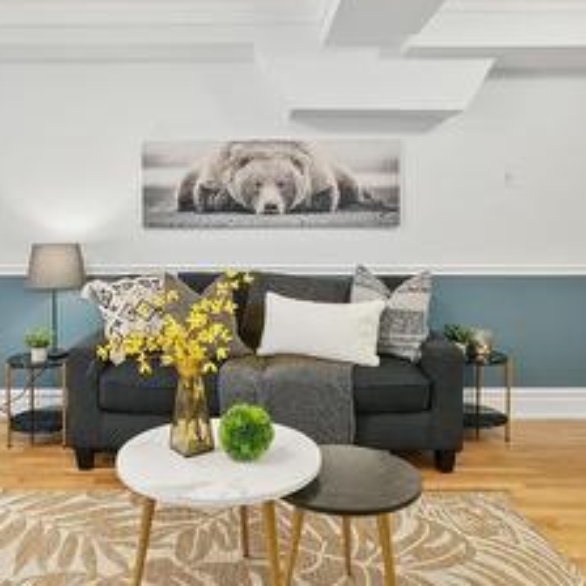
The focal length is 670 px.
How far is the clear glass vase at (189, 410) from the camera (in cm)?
212.7
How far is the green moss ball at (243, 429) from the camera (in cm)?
203.5
